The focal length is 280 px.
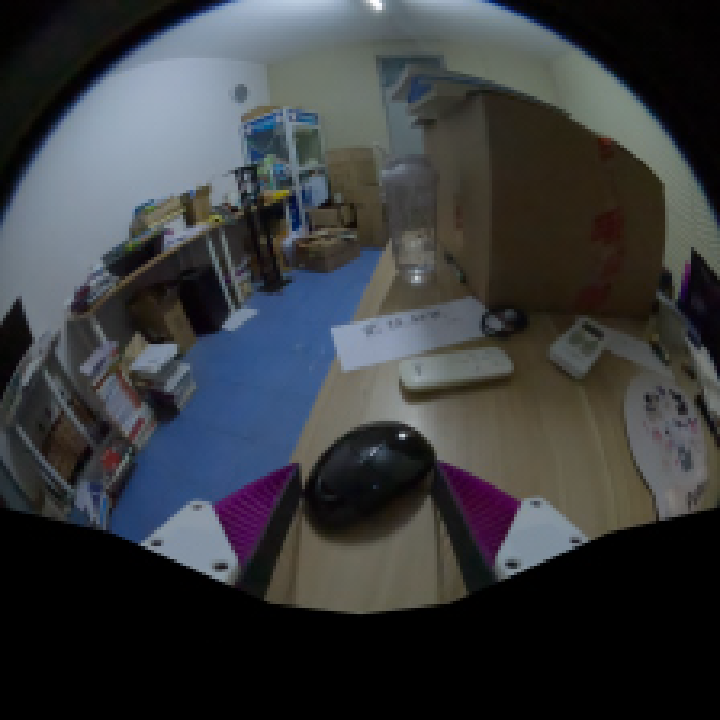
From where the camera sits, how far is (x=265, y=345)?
169.7 centimetres

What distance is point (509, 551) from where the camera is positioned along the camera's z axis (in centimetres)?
6.4

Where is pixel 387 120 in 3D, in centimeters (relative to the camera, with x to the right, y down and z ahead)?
(32.4, -289.1, 244.7)

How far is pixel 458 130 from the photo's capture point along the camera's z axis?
0.296 m

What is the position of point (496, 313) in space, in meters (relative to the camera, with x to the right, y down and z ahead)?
(0.184, -0.062, 0.347)

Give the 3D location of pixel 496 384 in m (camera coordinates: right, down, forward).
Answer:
(0.140, 0.025, 0.265)

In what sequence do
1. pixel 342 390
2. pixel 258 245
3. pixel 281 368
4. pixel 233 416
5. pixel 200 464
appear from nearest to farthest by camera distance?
pixel 342 390, pixel 200 464, pixel 233 416, pixel 281 368, pixel 258 245

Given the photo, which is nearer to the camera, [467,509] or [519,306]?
[467,509]

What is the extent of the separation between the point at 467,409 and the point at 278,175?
10.925ft

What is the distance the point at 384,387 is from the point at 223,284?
6.909ft

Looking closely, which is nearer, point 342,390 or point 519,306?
point 342,390

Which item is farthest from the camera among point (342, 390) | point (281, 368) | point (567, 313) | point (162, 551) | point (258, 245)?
point (258, 245)

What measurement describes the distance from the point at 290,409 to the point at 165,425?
2.452 feet

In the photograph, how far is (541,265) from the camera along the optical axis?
1.017ft

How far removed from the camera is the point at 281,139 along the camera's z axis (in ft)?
7.899

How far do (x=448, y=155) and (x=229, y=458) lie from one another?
1266 mm

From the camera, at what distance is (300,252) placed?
2.546m

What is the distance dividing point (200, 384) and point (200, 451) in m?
0.517

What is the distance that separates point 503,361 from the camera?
26.7cm

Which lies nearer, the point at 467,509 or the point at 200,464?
the point at 467,509

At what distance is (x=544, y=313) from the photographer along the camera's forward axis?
35.3 centimetres

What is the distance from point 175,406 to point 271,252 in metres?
1.554

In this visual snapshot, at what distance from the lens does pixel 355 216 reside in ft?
9.591
